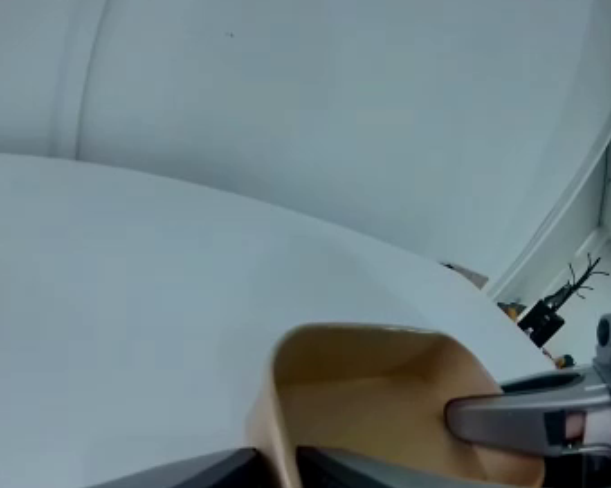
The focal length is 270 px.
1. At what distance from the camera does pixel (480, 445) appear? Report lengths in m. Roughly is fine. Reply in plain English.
From the viewpoint of this photo, pixel (480, 445) is 0.13 m away.
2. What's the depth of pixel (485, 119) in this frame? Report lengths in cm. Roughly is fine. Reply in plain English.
The distance between the lens and pixel (485, 119) is 64 cm.
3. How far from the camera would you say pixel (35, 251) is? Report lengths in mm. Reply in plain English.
From where the picture was taken, pixel (35, 251) is about 139 mm away.
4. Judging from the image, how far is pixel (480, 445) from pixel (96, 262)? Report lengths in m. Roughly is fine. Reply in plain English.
The segment joining pixel (480, 445) and pixel (96, 262) has a length of 0.29 m.
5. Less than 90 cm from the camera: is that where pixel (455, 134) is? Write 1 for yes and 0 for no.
1
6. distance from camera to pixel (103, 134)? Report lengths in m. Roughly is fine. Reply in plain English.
From the lens, pixel (103, 134) is about 0.31 m away.
